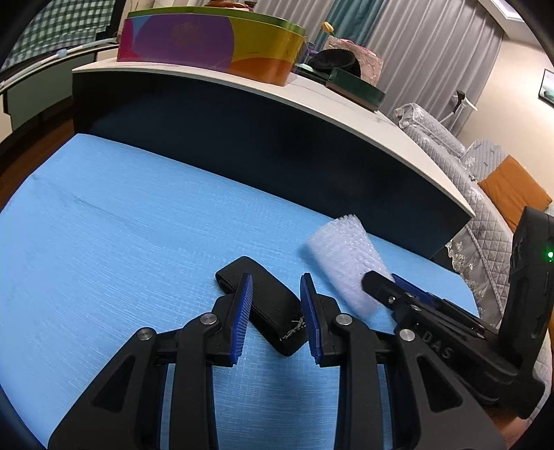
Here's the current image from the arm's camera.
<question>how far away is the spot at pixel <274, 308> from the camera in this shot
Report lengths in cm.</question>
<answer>12.2</answer>
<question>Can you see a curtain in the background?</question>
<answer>Yes, there is one.</answer>
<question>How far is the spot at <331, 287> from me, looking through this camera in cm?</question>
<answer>17.0</answer>
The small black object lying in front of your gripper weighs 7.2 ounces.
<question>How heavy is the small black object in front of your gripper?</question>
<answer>The small black object weighs 7.2 ounces.</answer>
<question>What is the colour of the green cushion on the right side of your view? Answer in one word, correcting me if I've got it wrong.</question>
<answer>Orange</answer>
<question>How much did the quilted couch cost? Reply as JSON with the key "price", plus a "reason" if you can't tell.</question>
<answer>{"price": null, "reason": "The price can't be told from the photo."}</answer>
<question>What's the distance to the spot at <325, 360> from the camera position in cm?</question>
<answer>6.5</answer>
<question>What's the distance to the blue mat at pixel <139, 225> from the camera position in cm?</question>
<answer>14.4</answer>
